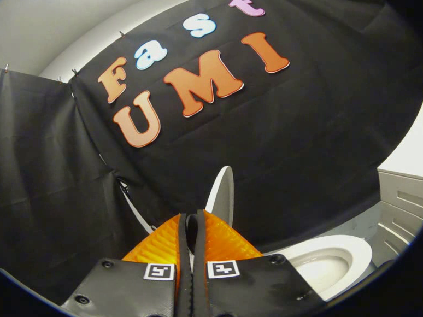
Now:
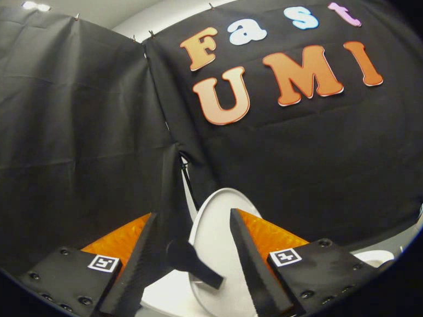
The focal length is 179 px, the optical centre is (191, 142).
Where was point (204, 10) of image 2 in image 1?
[116, 39]
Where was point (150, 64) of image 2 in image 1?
[77, 102]
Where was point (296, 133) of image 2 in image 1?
[208, 138]
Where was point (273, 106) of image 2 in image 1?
[180, 119]
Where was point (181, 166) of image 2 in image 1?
[122, 190]
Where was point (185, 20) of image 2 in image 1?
[100, 53]
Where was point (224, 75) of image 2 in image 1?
[135, 101]
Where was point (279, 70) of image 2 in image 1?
[179, 85]
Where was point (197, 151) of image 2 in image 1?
[133, 174]
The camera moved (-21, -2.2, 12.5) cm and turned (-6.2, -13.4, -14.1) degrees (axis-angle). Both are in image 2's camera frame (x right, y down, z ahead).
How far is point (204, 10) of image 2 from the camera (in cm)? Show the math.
Match in image 1: (116, 39)
Lens distortion: too large to triangulate
Depth ≈ 101.1 cm
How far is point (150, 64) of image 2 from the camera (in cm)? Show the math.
Match in image 1: (77, 102)
Lens distortion: too large to triangulate
Depth ≈ 127.2 cm
